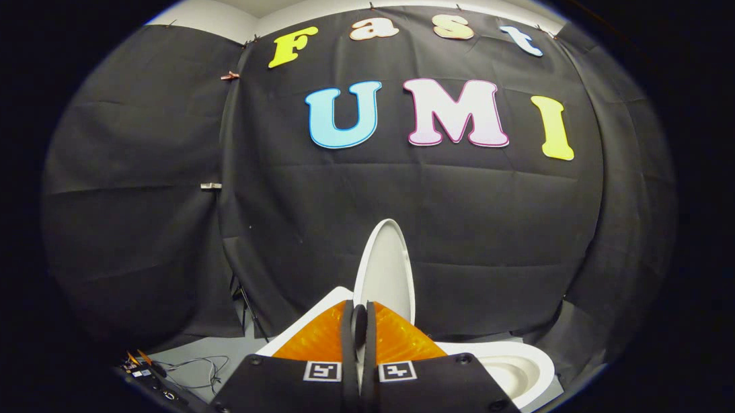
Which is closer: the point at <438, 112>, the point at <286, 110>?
the point at <438, 112>
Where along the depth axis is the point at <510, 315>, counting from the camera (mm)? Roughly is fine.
690 mm
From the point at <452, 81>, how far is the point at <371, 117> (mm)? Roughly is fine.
378 mm
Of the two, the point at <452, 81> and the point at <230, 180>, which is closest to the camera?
the point at <452, 81>
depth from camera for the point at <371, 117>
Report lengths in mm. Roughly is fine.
764 mm
